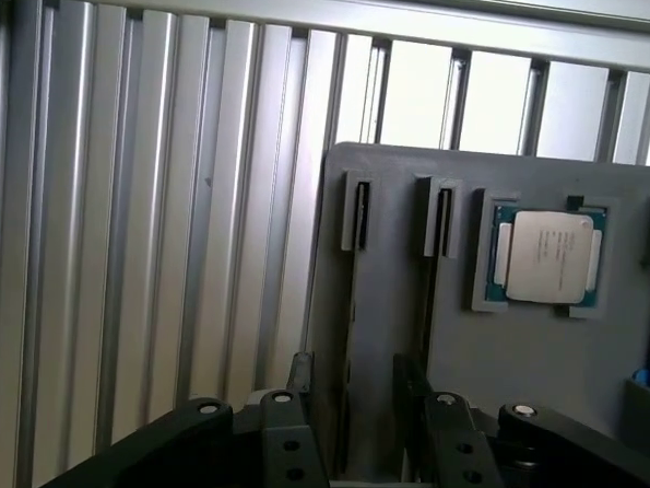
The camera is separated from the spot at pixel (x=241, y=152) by 21 cm.
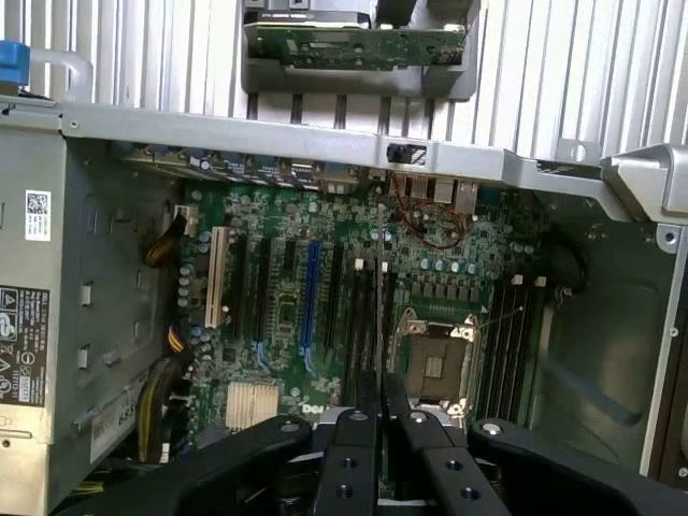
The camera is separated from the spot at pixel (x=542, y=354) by 38 cm.
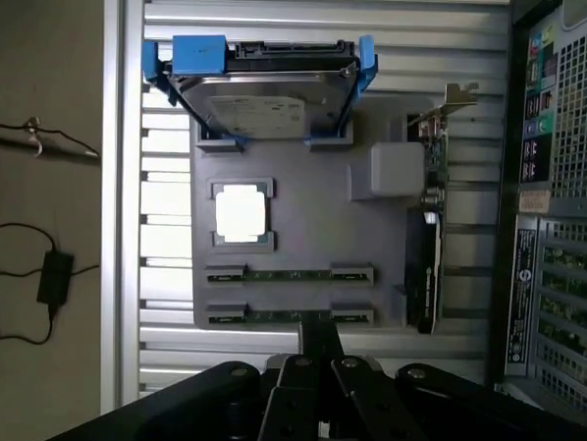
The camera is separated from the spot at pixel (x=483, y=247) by 35 cm.
